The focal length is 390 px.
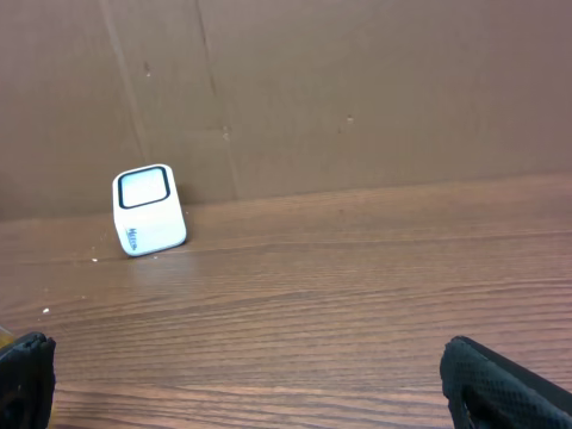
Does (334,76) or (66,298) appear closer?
(66,298)

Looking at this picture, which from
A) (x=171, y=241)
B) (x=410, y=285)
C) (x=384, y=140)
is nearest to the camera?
(x=410, y=285)

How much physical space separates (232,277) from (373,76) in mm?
342

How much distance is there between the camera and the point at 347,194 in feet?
2.039

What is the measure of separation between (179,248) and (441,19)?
1.519 feet

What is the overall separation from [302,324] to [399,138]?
1.142 feet

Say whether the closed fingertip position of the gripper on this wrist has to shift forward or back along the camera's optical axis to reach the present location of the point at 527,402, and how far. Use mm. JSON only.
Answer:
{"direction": "back", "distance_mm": 25}

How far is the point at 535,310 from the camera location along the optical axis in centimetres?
35.1

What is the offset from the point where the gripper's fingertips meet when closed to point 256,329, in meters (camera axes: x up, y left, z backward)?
(-0.075, 0.021, -0.274)

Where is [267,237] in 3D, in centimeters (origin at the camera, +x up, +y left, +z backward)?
(-3.2, 2.6, -52.8)

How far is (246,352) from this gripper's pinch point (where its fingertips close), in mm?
267

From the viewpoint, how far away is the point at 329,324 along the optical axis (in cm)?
36.4

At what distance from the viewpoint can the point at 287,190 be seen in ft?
2.122

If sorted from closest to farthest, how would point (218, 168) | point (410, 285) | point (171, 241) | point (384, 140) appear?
point (410, 285)
point (171, 241)
point (384, 140)
point (218, 168)

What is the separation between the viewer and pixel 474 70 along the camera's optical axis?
1.772 feet

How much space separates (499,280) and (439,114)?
0.274 metres

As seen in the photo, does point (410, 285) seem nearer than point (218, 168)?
Yes

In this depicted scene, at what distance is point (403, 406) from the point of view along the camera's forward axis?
0.922 ft

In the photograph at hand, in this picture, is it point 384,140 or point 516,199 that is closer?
point 516,199

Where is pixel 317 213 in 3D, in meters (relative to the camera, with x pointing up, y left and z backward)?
(0.001, -0.045, -0.573)

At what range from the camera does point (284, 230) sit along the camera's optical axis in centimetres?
54.0

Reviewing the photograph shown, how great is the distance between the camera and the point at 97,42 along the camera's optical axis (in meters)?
0.562

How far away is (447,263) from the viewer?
1.396 ft

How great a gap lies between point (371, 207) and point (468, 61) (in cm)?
23.4

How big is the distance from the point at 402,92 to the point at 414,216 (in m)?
0.179

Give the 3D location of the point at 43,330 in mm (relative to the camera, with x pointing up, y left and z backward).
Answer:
(-127, 266, -402)

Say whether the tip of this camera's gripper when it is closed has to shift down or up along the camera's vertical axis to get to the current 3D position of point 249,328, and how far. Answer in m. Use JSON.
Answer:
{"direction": "down", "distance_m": 0.075}
